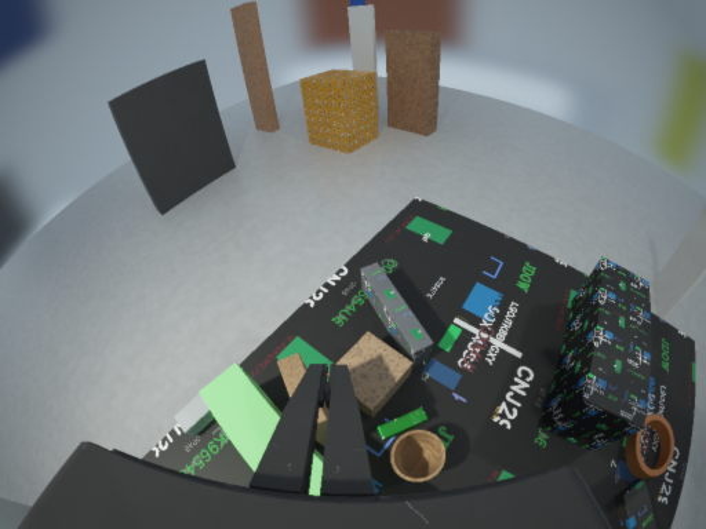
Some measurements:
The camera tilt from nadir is 43 deg.
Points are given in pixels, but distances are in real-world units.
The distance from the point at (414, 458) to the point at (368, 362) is 127 millimeters.
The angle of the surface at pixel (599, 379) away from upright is 90 deg.
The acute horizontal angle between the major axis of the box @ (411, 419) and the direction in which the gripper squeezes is 22 deg.
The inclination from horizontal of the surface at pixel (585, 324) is 90 deg.
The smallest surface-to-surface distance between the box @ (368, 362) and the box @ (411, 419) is 15 millimeters.
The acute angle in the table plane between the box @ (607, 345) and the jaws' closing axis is 54 deg.
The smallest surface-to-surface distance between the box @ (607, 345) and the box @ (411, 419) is 148 millimeters.
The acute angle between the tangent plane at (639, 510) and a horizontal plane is 0 deg.
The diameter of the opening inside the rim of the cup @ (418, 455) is 50 millimeters.
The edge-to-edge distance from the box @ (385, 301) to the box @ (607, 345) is 175 millimeters.
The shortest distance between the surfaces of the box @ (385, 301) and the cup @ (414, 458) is 91 millimeters.
